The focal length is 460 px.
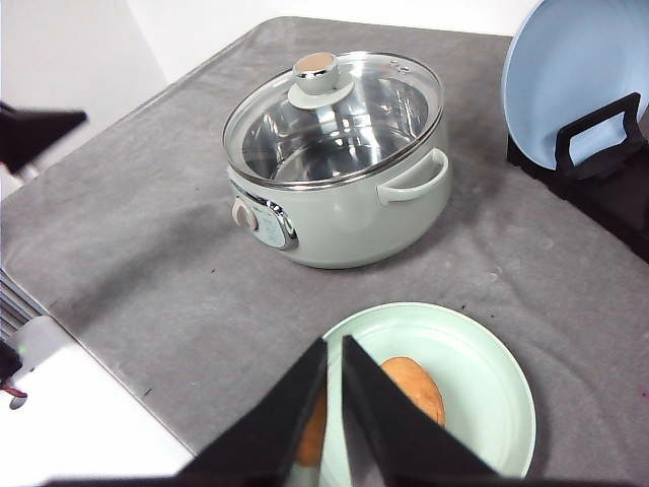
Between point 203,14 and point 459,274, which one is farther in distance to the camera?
point 203,14

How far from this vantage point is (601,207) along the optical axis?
0.474 meters

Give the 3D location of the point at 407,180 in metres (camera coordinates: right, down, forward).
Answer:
(0.069, -0.058, 0.429)

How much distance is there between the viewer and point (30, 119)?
367mm

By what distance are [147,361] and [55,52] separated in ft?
4.079

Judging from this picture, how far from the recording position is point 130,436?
438 millimetres

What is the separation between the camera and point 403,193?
411 mm

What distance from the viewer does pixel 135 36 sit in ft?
4.856

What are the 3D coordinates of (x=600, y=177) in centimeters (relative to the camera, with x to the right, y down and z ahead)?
(29.4, -7.2, 50.7)

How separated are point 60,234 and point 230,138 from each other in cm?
35.9

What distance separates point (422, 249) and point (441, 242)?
2.3cm

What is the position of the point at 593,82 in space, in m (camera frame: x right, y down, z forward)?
(0.290, -0.178, 0.514)

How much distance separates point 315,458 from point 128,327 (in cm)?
49.7

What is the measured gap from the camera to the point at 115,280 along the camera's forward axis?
590 millimetres

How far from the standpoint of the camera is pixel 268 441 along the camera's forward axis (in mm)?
75

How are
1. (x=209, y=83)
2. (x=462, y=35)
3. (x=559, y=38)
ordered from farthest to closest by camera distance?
(x=209, y=83)
(x=462, y=35)
(x=559, y=38)

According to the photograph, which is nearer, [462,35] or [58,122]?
[58,122]

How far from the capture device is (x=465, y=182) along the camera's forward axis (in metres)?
0.570

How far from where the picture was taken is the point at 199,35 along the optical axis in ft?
4.371

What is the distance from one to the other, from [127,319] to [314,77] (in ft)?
1.145

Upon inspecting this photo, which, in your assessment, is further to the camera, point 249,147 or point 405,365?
point 249,147

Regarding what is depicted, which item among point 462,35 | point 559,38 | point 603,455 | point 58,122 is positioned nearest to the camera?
point 603,455

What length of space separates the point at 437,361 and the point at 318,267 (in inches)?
6.45
